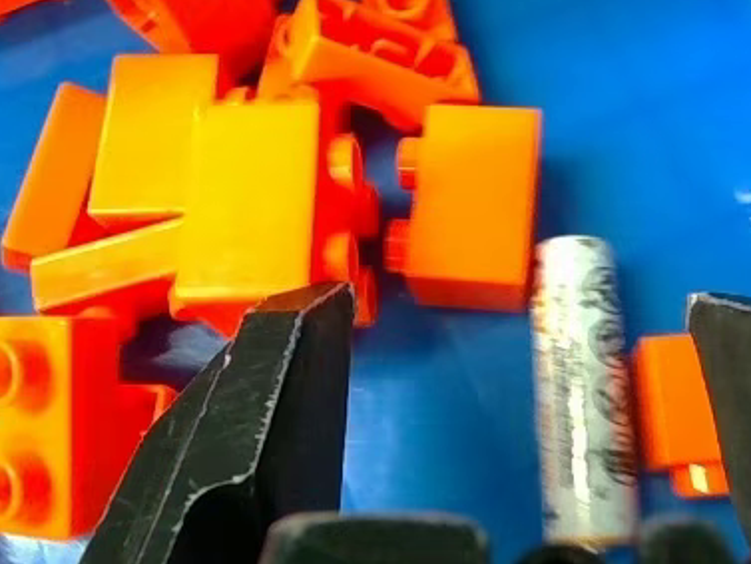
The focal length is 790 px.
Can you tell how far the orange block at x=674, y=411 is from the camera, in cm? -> approximately 11.2cm
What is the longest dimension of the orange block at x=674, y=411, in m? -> approximately 0.024m
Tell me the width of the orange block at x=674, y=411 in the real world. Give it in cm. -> approximately 1.1cm
